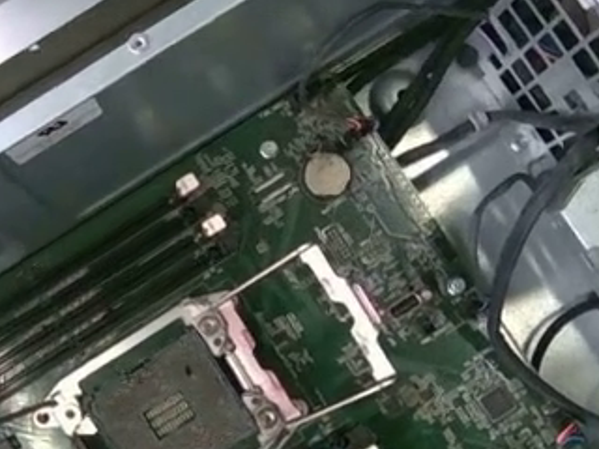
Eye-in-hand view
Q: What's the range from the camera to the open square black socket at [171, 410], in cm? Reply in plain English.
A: Looking through the camera, the open square black socket at [171, 410] is about 30.9 centimetres away.
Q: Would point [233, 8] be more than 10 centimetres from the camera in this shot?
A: Yep.
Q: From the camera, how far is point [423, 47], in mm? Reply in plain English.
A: Seen from the camera, point [423, 47] lies at a depth of 363 millimetres.
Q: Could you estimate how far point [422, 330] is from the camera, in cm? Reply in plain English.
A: From the lens, point [422, 330] is about 32.8 centimetres away.
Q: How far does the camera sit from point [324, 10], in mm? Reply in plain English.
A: The range from the camera to point [324, 10] is 268 millimetres.
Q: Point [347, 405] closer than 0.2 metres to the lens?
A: Nope.
